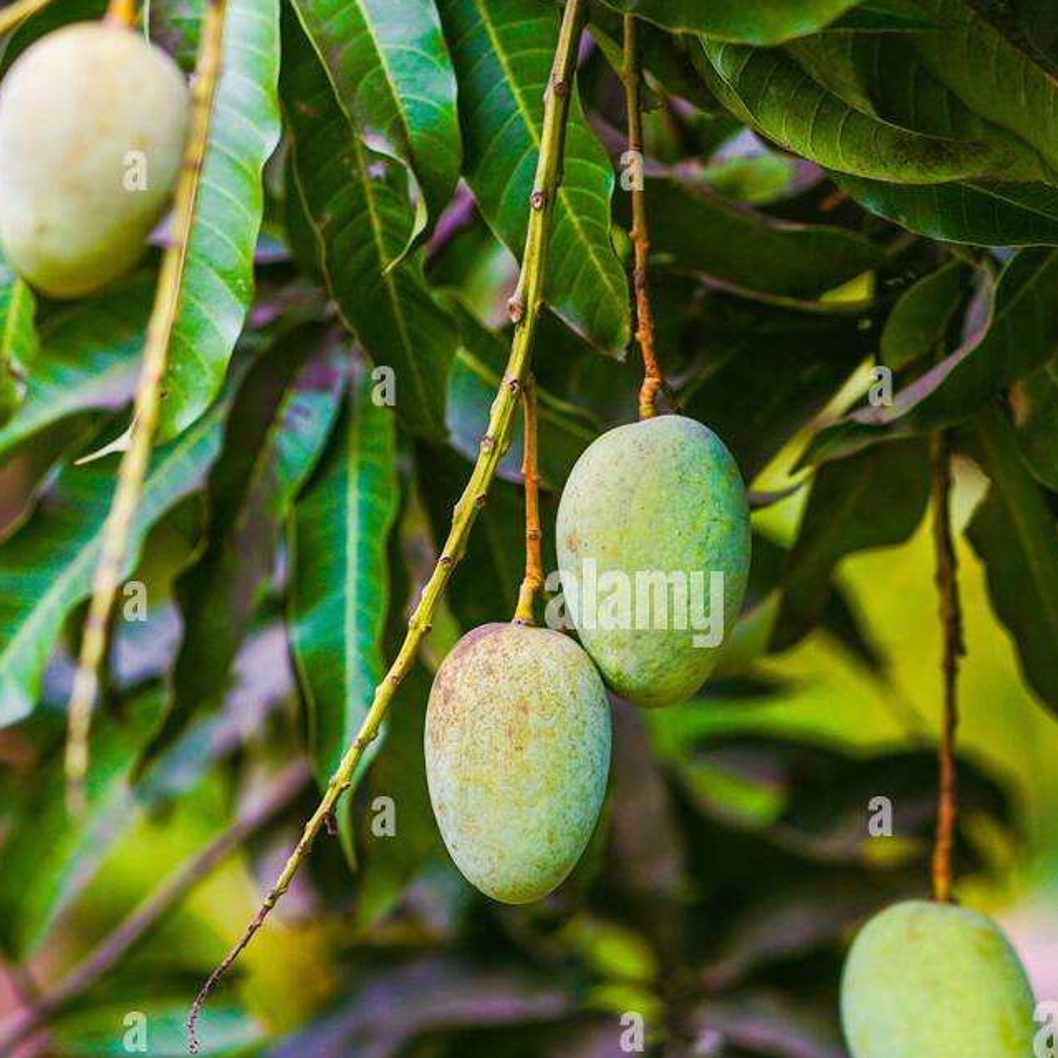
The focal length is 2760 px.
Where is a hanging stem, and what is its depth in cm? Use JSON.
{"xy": [489, 446], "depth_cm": 78.5}
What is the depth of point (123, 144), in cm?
70.3
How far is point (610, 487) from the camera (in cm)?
81.4
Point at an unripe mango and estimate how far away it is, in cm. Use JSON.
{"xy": [654, 555], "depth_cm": 80.7}
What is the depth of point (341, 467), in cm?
103.4
